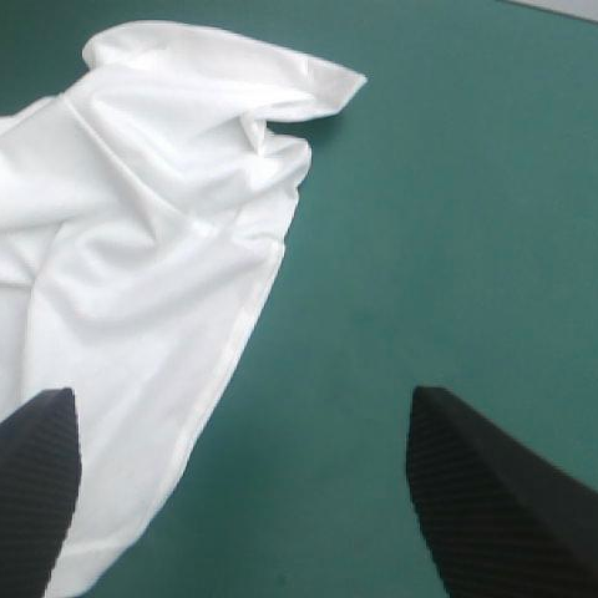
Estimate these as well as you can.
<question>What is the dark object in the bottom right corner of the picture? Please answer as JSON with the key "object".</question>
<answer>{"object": "gripper finger"}</answer>
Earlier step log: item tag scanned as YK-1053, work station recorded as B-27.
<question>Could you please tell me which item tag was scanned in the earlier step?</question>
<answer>The item tag scanned in the earlier step was YK-1053.</answer>
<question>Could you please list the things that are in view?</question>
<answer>A crumpled white cloth, a green surface and two dark ridged gripper fingers are in view.</answer>
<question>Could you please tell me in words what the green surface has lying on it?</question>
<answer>A white piece of fabric is lying on the green surface.</answer>
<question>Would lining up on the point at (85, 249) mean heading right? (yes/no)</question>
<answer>no</answer>
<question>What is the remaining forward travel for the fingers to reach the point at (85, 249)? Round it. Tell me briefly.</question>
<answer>Close to 22 centimeters.</answer>
